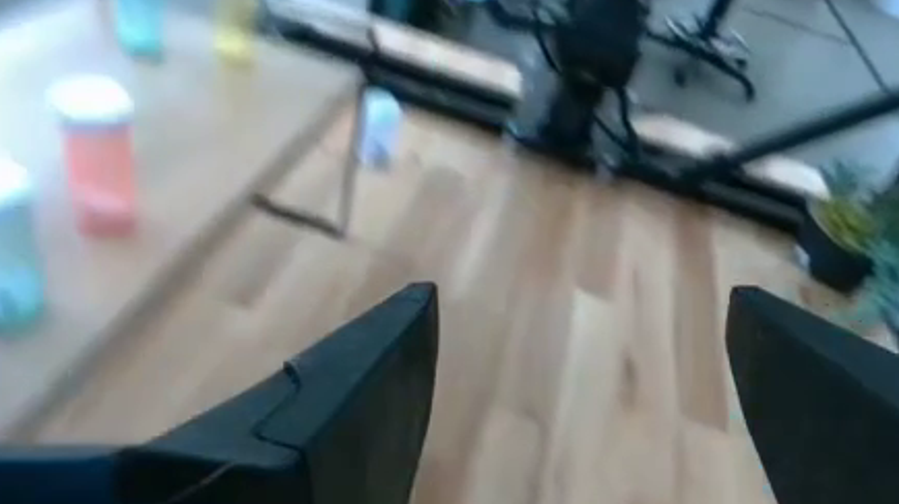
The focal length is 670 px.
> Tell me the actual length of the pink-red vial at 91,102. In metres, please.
About 0.070 m
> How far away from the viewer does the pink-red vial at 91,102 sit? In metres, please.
About 0.264 m
